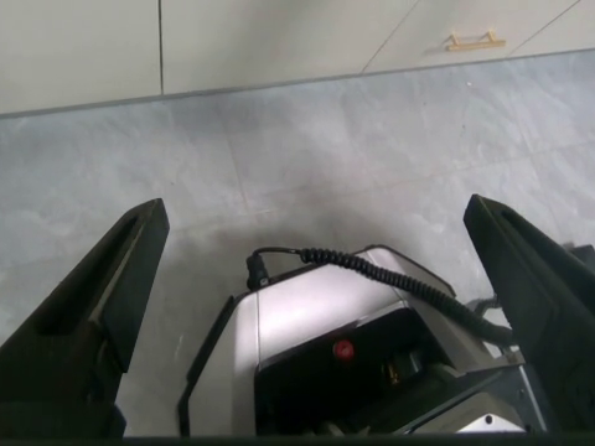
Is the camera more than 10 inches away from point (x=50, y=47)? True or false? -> True
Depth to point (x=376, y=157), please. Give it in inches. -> Approximately 36.2 inches
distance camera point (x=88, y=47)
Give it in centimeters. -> Approximately 50.1 centimeters
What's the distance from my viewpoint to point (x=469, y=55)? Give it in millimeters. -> Approximately 913 millimeters
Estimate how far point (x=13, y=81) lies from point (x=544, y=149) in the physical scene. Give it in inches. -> Approximately 47.4 inches
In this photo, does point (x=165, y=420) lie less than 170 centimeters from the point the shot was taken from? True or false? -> True
